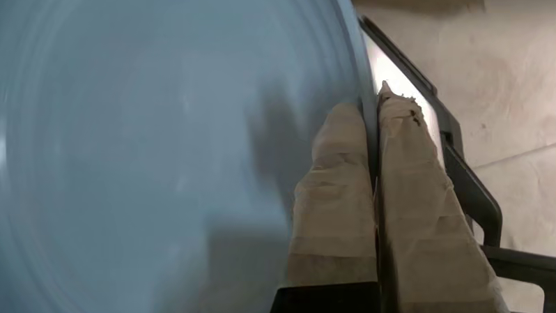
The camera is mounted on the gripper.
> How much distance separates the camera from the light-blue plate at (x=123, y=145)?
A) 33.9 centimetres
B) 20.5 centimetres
B) 20.5 centimetres
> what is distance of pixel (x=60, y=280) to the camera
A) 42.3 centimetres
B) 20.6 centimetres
B) 20.6 centimetres
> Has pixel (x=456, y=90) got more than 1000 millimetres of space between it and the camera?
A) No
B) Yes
A) No
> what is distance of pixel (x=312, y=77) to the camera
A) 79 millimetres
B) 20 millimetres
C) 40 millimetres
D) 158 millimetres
D) 158 millimetres
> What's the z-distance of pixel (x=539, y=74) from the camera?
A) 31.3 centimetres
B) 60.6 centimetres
B) 60.6 centimetres
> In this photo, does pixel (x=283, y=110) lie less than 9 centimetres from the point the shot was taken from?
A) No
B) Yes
A) No
